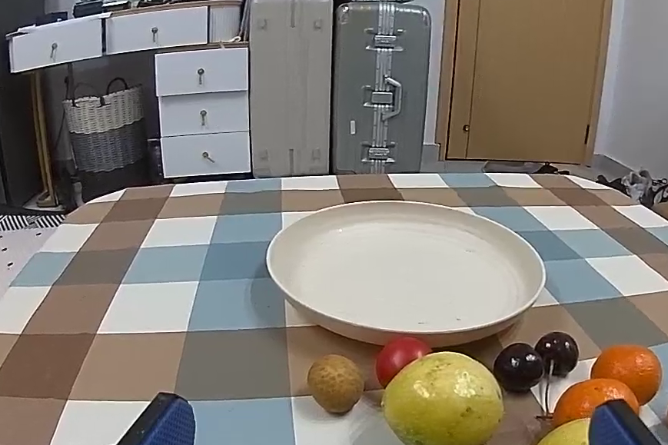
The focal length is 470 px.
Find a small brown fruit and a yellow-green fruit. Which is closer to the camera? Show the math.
Small brown fruit: pixel (336, 384), depth ≈ 26.3 cm
Yellow-green fruit: pixel (443, 405), depth ≈ 22.1 cm
Depths: 22.1 < 26.3
Closer to the camera: yellow-green fruit
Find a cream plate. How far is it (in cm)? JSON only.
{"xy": [374, 273], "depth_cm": 43.5}
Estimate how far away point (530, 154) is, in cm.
296.0
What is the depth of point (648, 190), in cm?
217.1
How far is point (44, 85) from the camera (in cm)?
175.3
